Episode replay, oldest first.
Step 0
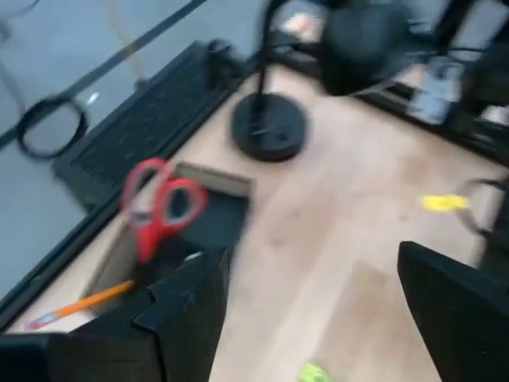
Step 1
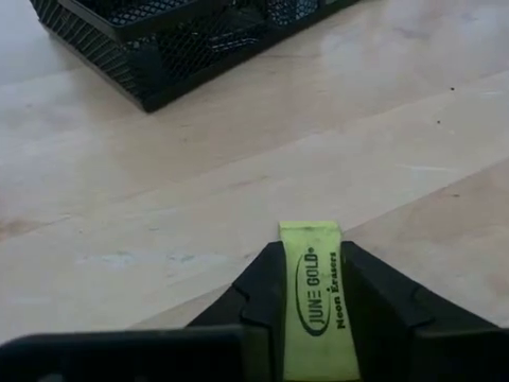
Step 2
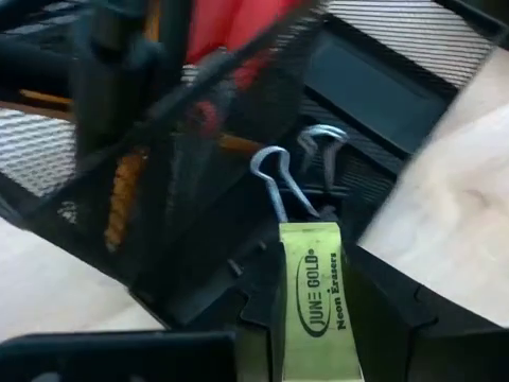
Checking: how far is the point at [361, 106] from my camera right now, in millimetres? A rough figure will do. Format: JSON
{"answer_mm": 204}
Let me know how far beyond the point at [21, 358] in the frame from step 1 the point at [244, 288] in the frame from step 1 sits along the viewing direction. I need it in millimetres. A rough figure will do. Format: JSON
{"answer_mm": 38}
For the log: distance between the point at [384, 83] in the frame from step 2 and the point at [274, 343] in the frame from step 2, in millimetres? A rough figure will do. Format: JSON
{"answer_mm": 193}
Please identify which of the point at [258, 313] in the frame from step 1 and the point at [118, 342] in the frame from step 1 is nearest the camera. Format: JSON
{"answer": "point at [118, 342] in the frame from step 1"}
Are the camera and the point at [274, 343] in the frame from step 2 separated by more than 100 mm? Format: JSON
{"answer": false}
